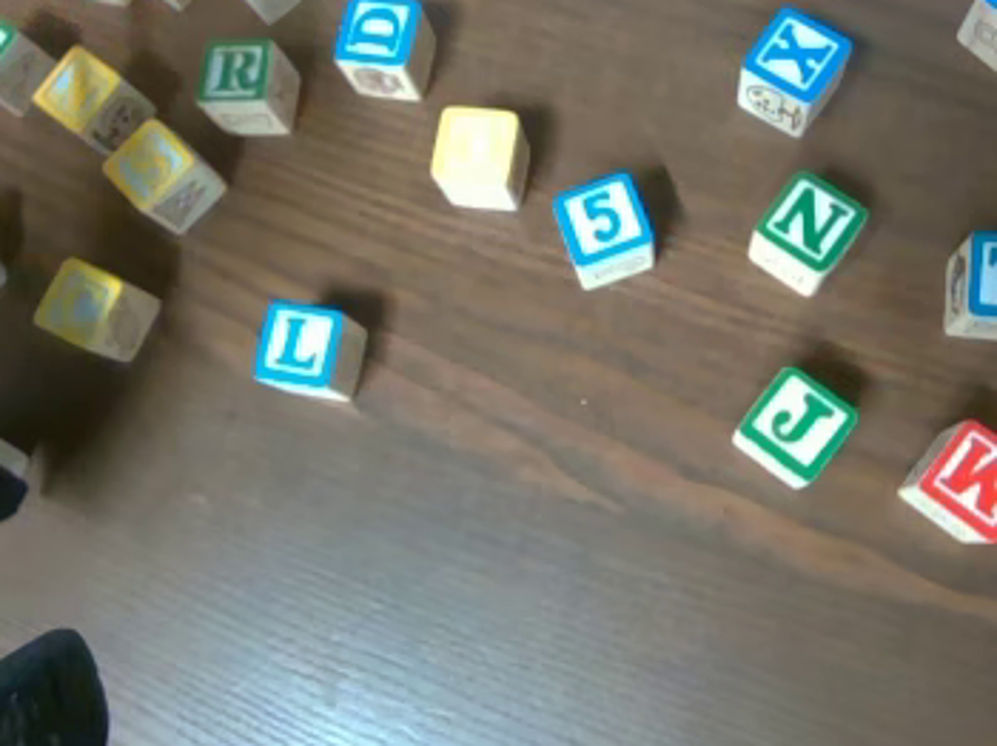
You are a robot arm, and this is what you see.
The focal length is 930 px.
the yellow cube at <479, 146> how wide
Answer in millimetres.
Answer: 36 mm.
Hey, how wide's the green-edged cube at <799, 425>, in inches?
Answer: 1.2 in.
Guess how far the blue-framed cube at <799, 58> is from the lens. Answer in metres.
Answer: 0.341 m.
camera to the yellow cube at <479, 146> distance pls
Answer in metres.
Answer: 0.353 m.
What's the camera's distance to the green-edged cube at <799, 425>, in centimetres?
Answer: 31.4 cm.
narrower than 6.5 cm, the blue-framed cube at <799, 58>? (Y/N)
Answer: Y.
